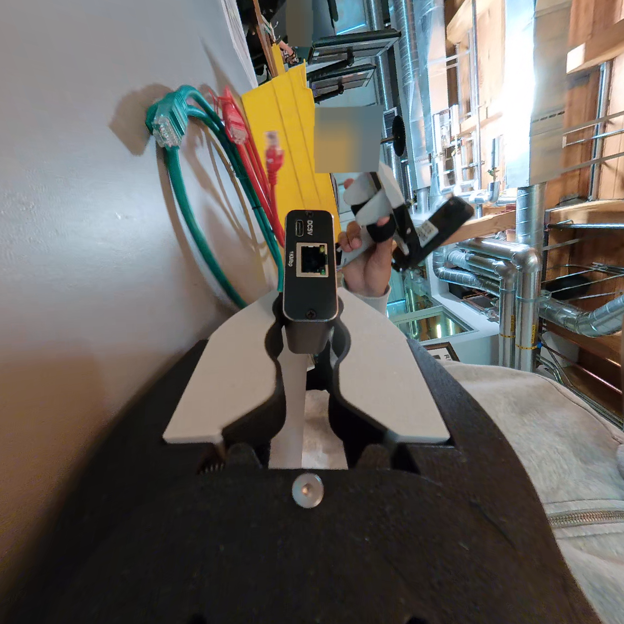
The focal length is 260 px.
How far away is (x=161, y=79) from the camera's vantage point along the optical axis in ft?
0.505

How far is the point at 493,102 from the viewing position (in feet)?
10.460

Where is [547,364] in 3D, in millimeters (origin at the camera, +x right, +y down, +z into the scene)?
(2613, 578, 2902)

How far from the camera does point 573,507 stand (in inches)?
9.33

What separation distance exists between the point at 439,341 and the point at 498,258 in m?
1.114

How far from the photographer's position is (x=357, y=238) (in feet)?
1.174

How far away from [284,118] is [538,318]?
306.3 centimetres

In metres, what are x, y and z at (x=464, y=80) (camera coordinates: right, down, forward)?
(2.312, -3.516, 3.975)

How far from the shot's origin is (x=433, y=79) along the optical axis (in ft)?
12.745

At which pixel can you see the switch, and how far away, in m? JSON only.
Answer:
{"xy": [310, 261], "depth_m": 0.107}

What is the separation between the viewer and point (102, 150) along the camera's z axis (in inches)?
3.74

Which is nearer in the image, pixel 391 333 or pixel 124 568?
pixel 124 568

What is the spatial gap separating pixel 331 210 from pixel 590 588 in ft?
1.565

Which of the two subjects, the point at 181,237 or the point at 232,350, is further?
the point at 181,237

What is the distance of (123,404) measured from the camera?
0.079m

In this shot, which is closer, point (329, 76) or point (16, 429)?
point (16, 429)

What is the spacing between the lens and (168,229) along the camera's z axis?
0.405 feet

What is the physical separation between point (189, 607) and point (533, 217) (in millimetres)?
3278
